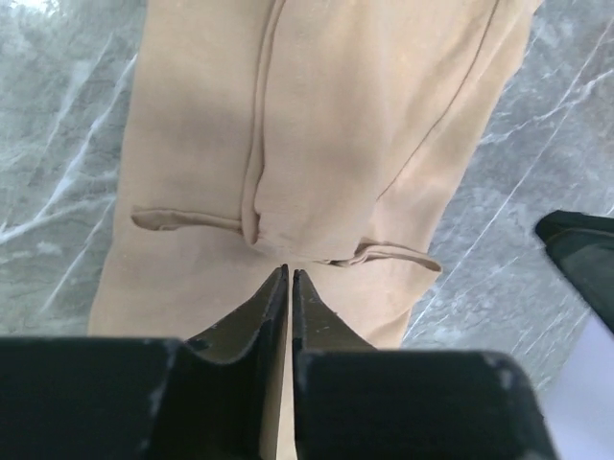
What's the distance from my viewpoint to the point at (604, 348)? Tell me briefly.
Estimated at 23.6 inches.
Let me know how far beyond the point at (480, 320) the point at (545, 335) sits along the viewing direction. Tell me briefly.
Around 5.0 inches, I think.
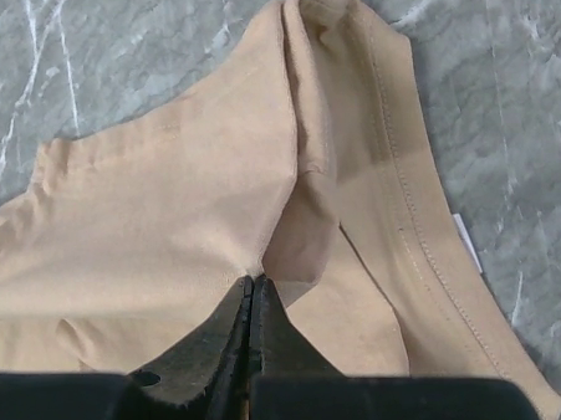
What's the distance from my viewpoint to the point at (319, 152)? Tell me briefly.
Estimated at 8.1 inches.
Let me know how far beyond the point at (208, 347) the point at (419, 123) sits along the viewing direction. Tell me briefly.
Around 5.3 inches, I think.
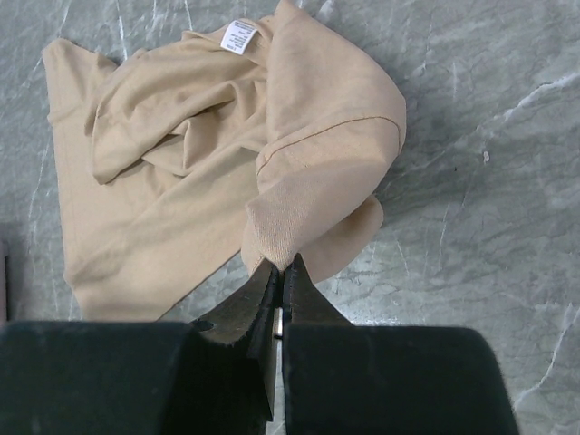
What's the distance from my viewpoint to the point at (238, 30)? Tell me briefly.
Estimated at 12.5 inches.
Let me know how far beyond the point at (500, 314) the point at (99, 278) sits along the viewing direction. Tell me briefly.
Around 8.2 inches, I think.
